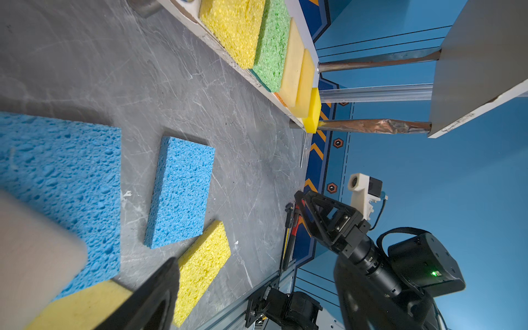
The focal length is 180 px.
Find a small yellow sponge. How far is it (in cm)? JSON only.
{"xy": [202, 260], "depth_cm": 27.8}
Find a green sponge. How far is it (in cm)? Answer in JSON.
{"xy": [268, 66], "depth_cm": 24.5}
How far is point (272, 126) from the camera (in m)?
0.470
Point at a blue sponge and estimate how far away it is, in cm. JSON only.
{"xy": [176, 217], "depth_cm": 22.9}
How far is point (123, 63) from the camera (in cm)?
17.6
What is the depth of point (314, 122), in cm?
47.1
